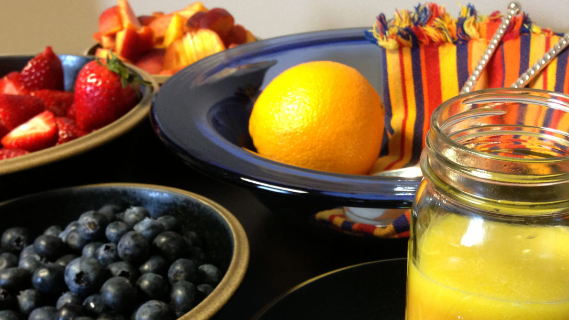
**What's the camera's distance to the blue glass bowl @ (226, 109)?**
About 0.515m.

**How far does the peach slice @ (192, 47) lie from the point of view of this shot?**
The depth is 0.664m.

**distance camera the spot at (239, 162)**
The camera is 0.425m from the spot at (239, 162).

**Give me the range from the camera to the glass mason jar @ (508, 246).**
The camera is 0.330m from the glass mason jar @ (508, 246).

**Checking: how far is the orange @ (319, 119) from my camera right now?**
0.453m, roughly.

